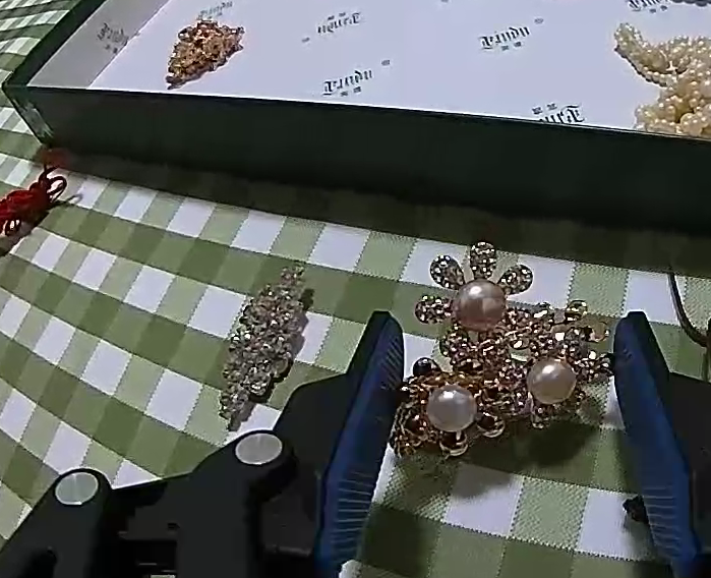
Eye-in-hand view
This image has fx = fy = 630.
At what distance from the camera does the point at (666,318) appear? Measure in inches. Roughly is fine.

The depth is 5 inches.

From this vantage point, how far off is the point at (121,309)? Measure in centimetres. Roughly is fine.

Maybe 19 centimetres.

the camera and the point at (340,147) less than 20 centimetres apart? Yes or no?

Yes.

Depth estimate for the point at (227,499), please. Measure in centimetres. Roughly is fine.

Roughly 8 centimetres.

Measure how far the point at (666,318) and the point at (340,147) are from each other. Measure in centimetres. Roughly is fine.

I'd say 10 centimetres.

